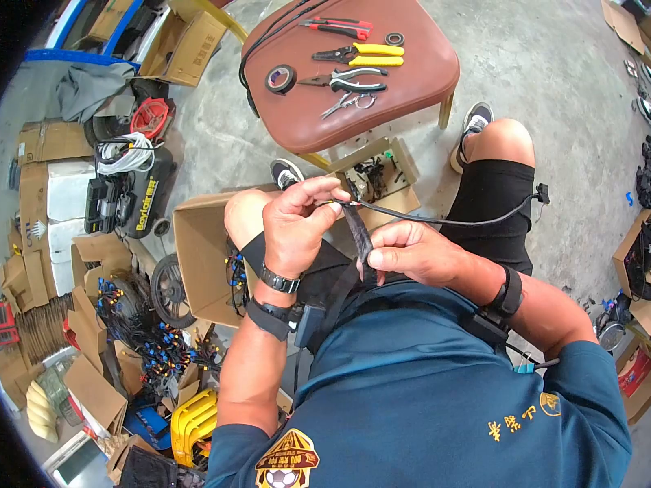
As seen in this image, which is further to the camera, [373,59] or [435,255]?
[373,59]

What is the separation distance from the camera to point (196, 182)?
3.540 ft

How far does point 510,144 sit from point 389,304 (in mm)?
305

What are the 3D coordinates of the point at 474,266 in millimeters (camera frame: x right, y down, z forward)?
(172, 26, 253)

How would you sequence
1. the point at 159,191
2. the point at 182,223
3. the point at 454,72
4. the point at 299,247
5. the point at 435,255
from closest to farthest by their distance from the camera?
the point at 435,255 < the point at 299,247 < the point at 454,72 < the point at 182,223 < the point at 159,191

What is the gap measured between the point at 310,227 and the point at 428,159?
2.128ft

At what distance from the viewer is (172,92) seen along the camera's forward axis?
40.33 inches

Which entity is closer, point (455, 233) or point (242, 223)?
point (455, 233)

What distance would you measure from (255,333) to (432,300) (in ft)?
0.813

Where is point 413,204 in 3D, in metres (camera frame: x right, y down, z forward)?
(0.251, -0.117, 0.683)

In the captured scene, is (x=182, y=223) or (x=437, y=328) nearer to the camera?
(x=437, y=328)

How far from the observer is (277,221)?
0.271 meters

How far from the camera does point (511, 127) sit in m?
0.272

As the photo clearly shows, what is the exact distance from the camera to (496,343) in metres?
0.257

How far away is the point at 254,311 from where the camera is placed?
0.982 ft

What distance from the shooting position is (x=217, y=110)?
3.181ft

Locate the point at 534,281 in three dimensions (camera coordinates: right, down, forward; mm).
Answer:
(265, 48, 233)

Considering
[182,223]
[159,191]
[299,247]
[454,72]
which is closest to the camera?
[299,247]

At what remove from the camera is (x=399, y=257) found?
0.254 meters

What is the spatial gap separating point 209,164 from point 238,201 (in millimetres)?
769

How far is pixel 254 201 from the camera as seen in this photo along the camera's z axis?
443mm

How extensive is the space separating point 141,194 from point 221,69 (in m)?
0.712

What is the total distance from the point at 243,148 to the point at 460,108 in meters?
0.847
